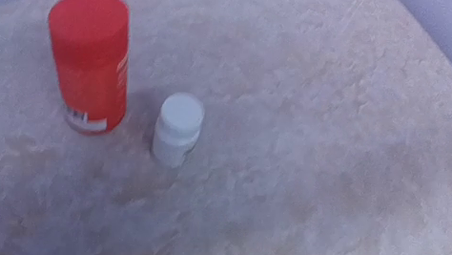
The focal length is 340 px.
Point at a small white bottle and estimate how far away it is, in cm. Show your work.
Position in the image: (180, 117)
Opposite edges: (156, 122), (198, 136)
Size in the image = √((198 - 156)² + (136 - 122)²) = 44 px
True size ≈ 3.1 cm
Depth = focal length × true size / size in the image = 340 × 3.1 / 44 = 24.0 cm
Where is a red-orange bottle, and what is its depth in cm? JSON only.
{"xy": [87, 22], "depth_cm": 17.8}
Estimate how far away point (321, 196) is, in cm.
29.0
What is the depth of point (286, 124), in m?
0.314
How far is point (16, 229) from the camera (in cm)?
22.2
